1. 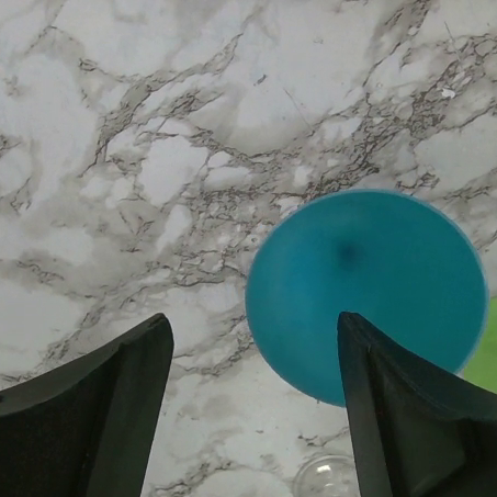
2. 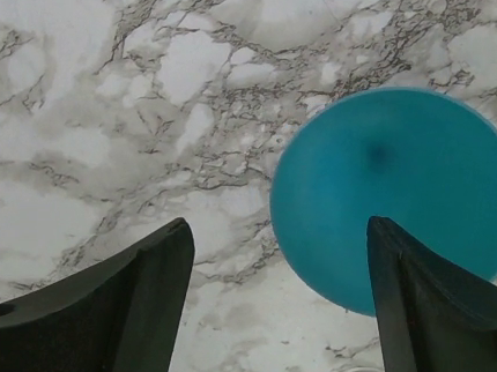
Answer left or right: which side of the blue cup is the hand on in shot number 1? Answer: left
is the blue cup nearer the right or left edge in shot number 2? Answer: right
